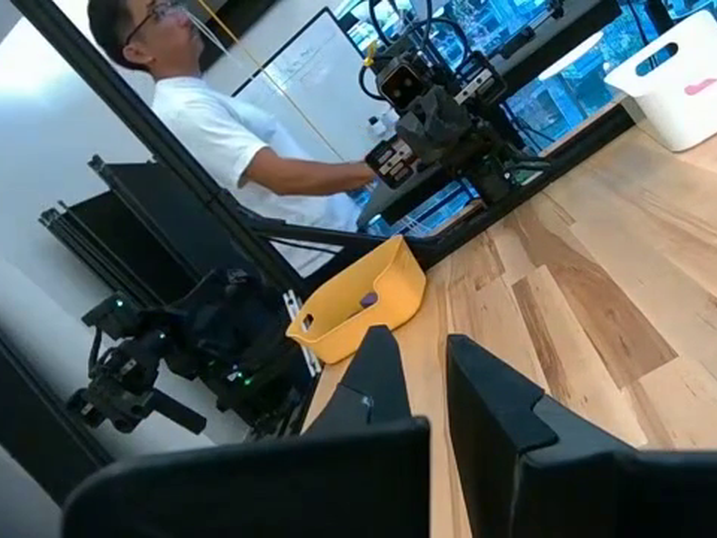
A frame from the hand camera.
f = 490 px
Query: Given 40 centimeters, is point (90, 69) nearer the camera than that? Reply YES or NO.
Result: NO
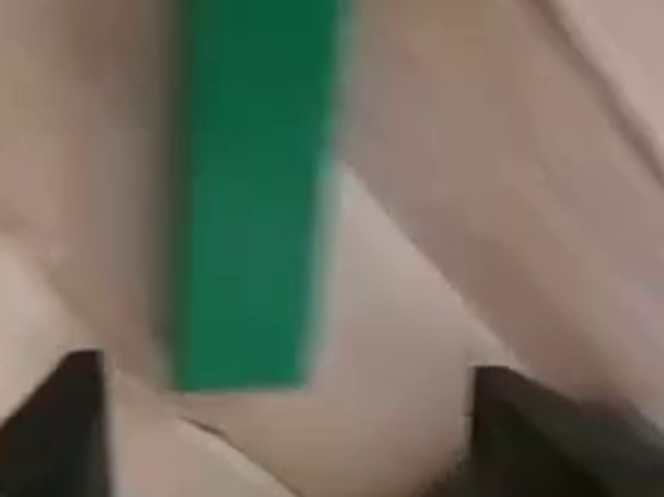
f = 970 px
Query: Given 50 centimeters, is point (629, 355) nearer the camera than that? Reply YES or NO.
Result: YES
